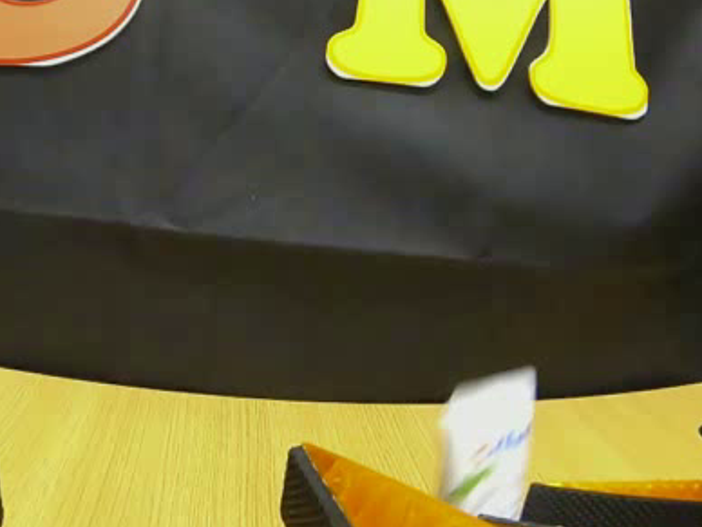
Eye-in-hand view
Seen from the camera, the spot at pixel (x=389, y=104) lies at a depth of 48.7cm.
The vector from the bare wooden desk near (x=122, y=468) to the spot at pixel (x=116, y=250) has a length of 20.1cm.
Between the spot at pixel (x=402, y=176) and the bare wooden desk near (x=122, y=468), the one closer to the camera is the bare wooden desk near (x=122, y=468).
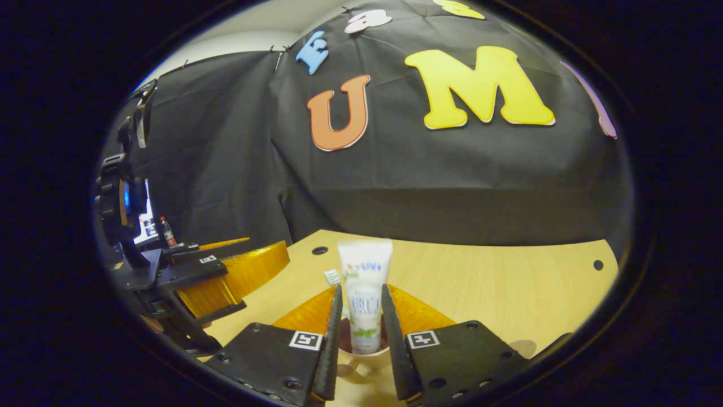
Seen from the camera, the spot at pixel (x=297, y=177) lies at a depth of 73.1cm.
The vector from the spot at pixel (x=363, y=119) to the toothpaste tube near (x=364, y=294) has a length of 53.1cm.
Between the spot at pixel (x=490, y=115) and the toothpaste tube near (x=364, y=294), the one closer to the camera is the toothpaste tube near (x=364, y=294).
